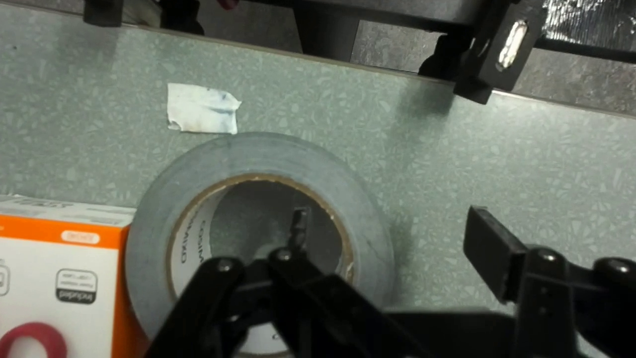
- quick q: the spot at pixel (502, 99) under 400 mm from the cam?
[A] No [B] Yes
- B
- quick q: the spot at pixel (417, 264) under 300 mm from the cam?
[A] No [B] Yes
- B
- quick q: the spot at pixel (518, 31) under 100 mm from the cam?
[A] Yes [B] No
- B
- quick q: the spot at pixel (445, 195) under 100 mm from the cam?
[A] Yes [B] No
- B
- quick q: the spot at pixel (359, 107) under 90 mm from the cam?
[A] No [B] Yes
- A
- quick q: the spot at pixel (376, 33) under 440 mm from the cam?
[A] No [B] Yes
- A
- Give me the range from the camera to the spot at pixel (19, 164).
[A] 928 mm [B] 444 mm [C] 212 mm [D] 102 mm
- C
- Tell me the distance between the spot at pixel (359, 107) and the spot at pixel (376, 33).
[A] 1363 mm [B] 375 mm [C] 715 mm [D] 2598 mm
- C
